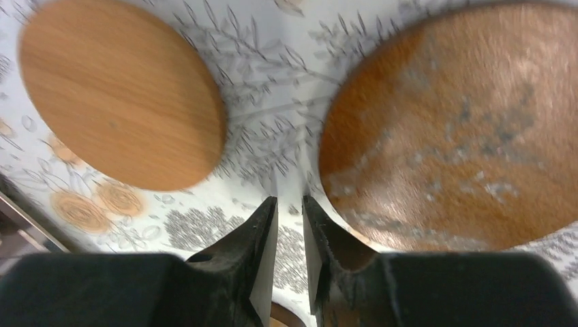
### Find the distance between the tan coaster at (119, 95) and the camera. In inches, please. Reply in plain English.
Looking through the camera, the tan coaster at (119, 95) is about 4.8 in away.

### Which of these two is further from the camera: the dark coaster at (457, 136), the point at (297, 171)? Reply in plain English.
Between the dark coaster at (457, 136) and the point at (297, 171), the one lying at greater depth is the point at (297, 171).

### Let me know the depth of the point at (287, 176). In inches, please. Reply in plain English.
The point at (287, 176) is at a depth of 5.6 in.

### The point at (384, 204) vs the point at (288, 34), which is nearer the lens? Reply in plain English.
In the comparison between the point at (384, 204) and the point at (288, 34), the closer to the camera is the point at (288, 34).

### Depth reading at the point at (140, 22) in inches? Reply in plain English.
Along the camera's viewing axis, the point at (140, 22) is 4.1 in out.

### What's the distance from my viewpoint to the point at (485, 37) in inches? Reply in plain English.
The distance from the camera to the point at (485, 37) is 3.3 in.

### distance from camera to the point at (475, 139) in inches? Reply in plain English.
Looking through the camera, the point at (475, 139) is about 4.0 in away.

